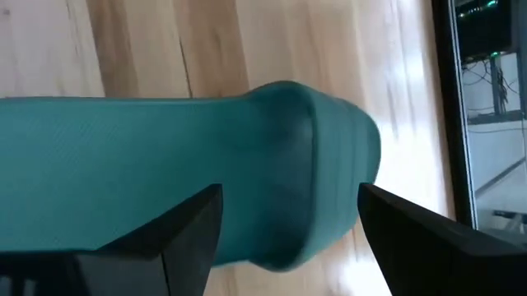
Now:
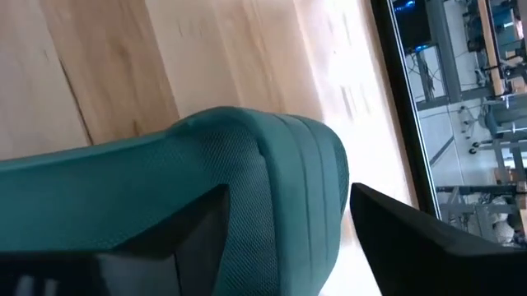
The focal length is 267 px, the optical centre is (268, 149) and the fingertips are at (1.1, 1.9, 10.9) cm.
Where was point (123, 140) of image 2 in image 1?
[210, 98]
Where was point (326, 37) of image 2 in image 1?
[379, 36]
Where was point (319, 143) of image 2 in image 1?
[357, 129]
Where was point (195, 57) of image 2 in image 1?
[266, 45]
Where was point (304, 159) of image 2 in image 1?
[341, 138]
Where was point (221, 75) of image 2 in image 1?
[284, 61]
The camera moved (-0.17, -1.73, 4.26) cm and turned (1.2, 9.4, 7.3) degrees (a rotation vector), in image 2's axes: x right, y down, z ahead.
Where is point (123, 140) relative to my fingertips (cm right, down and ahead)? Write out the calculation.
In image 1: (210, 98)
Lens distortion: small, but there's too little parallax to triangulate reliably
Estimated depth ≈ 11.0 cm
Right of the camera = (x - centre x) * depth / focal length = (123 - 268) * 11.0 / 267 = -6.0 cm
Down from the camera = (y - centre y) * depth / focal length = (140 - 149) * 11.0 / 267 = -0.4 cm
Offset = (right, down, depth) - fingertips = (-6.0, -0.4, 11.0) - (1.1, 1.9, 10.9) = (-7.1, -2.3, 0.1) cm
Between the fingers? no
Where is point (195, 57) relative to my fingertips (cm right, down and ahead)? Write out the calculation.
In image 1: (266, 45)
Lens distortion: small
Without the rotation = (266, 45) rotated by (-1.2, -9.4, -7.3) degrees = (209, 53)
Disparity in x = 209 - 195 = 14 px
Pixels from centre = 209 - 268 = -59 px
Depth = (focal length * move right - pixels from centre * move ahead) / disparity = (267 * (-0.17) - (-59) * 4.26) / 14 = (-45.39 - (-251.34)) / 14 = 205.95 / 14 = 14.7 cm
Right of the camera = (x - centre x) * depth / focal length = (195 - 268) * 14.7 / 267 = -4.0 cm
Down from the camera = (y - centre y) * depth / focal length = (57 - 149) * 14.7 / 267 = -5.1 cm
Offset = (right, down, depth) - fingertips = (-4.0, -5.1, 14.7) - (1.1, 1.9, 10.9) = (-5.1, -7.0, 3.8) cm
Between the fingers? no
